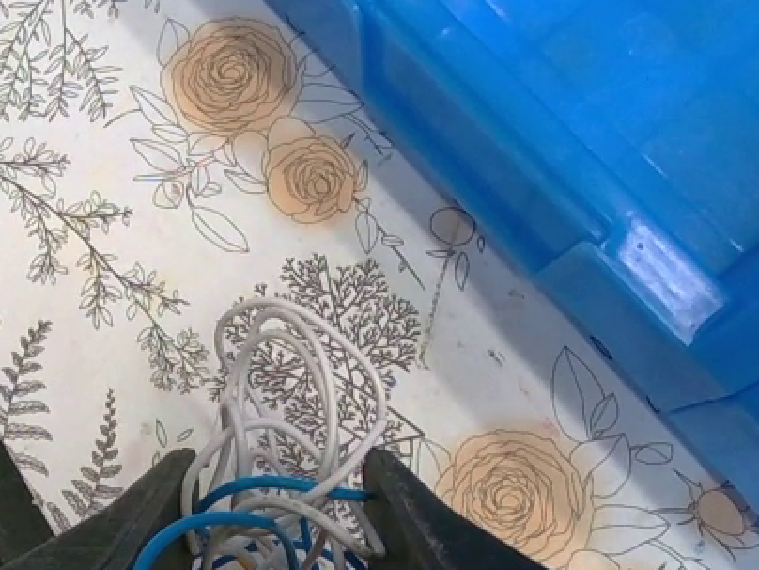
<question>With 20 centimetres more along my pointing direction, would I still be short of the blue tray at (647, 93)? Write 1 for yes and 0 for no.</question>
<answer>0</answer>
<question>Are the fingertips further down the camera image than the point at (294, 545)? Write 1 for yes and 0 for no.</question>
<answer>0</answer>
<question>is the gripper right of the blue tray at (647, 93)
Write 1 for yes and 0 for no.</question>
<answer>0</answer>
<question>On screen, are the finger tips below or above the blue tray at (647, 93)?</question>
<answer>below</answer>
